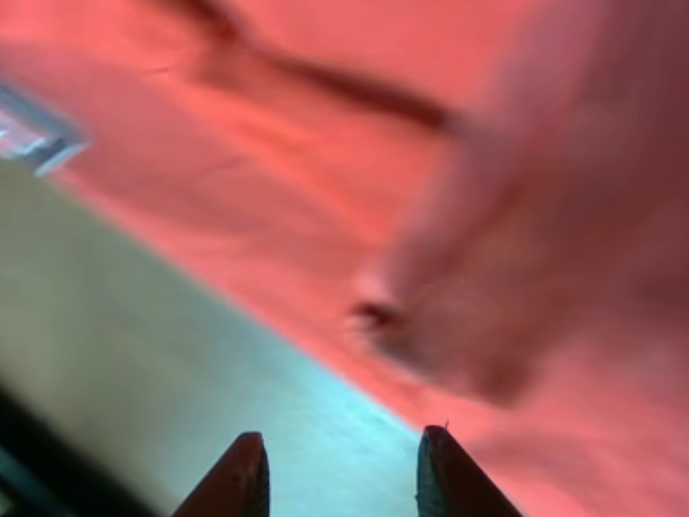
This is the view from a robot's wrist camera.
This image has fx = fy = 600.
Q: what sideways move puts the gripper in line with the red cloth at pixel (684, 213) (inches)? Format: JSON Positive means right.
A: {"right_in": 2.5}
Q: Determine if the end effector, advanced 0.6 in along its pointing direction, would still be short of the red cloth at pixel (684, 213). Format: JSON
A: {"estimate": true}
